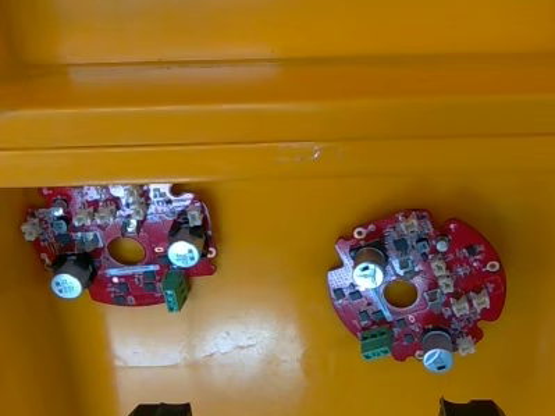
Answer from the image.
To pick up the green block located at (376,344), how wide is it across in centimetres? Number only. 1.7
